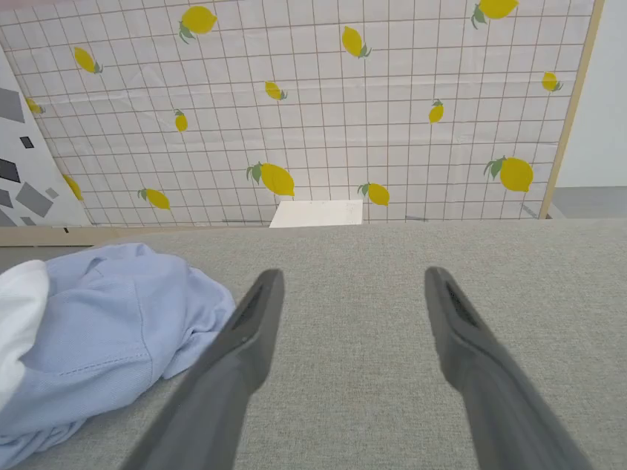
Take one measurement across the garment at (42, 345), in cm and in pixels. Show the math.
Real size ≈ 9.6 cm
Endpoints: (2, 274), (84, 420)
Size in the image = √((84 − 2)² + (420 − 274)²) = 167 px
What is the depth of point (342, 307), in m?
0.306
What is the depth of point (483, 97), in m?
0.780
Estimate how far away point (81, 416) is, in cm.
20.9
